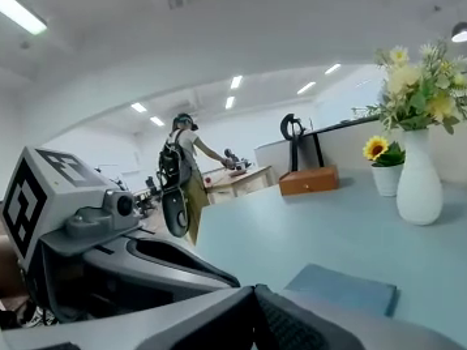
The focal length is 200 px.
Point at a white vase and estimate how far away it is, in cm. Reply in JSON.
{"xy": [419, 188], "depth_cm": 33.2}
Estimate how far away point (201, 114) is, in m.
4.910
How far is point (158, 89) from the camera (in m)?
2.353
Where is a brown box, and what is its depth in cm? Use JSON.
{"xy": [320, 179], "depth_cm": 76.7}
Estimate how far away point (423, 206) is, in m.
0.330
